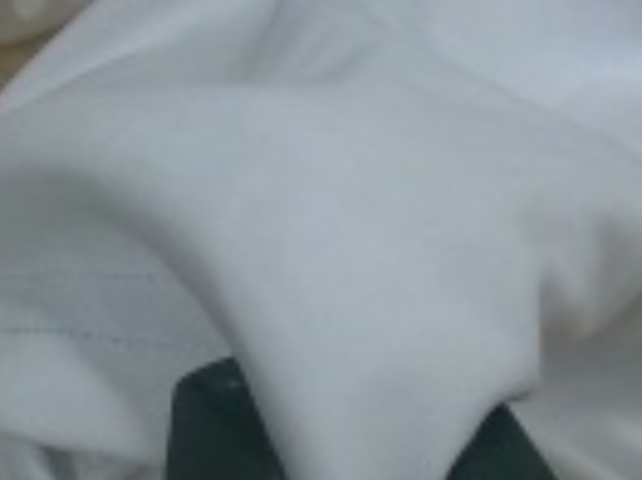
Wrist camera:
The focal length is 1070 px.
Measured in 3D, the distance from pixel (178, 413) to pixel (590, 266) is 0.045m.
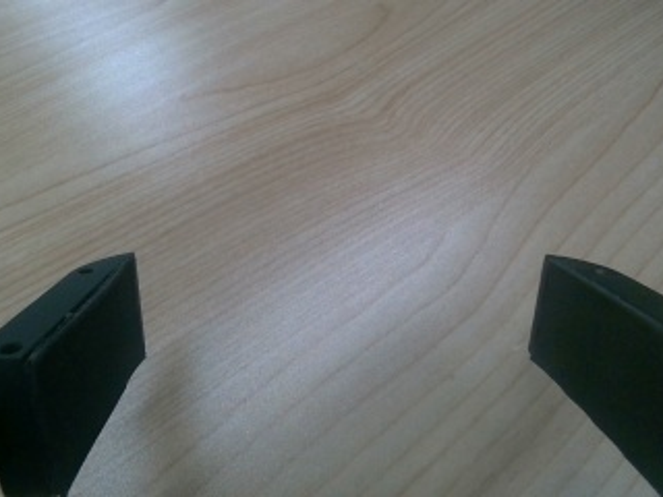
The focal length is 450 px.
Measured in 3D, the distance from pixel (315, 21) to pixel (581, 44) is 0.107m.
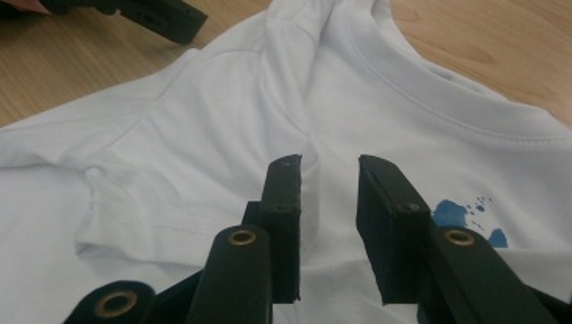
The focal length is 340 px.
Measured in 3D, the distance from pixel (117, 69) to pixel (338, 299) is 0.176m.
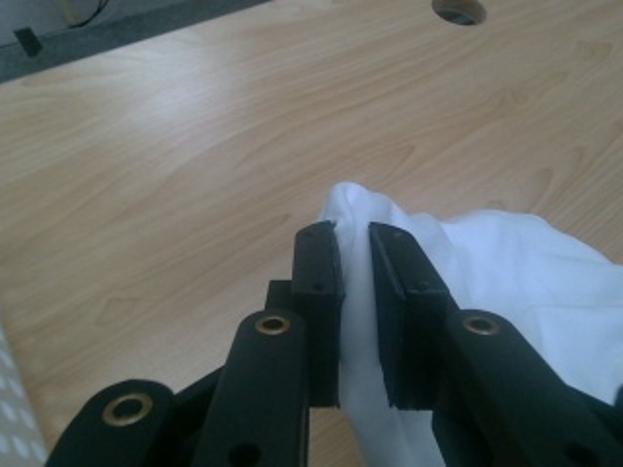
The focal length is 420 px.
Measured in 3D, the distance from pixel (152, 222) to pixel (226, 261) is 0.048m.
